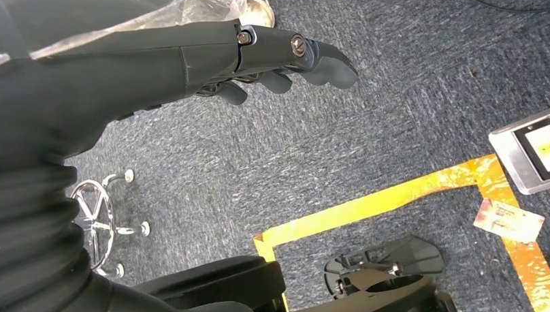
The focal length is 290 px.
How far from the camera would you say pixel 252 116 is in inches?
29.05

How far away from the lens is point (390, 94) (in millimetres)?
570

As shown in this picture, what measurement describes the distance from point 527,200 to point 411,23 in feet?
1.202

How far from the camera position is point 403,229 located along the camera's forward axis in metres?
0.541

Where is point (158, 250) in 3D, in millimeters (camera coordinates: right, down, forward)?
(-343, 277, 858)

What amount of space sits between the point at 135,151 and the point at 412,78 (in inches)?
33.40

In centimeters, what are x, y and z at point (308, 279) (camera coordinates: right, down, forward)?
(7.1, 26.1, 62.3)

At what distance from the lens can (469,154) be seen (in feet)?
1.630

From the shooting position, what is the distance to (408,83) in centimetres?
55.6

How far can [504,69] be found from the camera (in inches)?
19.04

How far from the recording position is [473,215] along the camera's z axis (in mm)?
490

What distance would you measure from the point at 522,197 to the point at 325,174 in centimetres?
32.6

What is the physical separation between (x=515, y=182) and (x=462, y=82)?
18.5 cm

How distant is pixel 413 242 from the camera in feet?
1.711

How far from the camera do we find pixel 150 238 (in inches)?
34.68

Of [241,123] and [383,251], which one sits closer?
[383,251]

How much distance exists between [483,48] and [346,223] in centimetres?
39.6

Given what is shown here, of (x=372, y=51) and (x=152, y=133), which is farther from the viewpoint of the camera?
(x=152, y=133)

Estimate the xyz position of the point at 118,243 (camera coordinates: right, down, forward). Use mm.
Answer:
(-516, 287, 956)

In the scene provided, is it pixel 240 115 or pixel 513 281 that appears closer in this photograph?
pixel 513 281

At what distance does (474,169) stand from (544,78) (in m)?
0.172
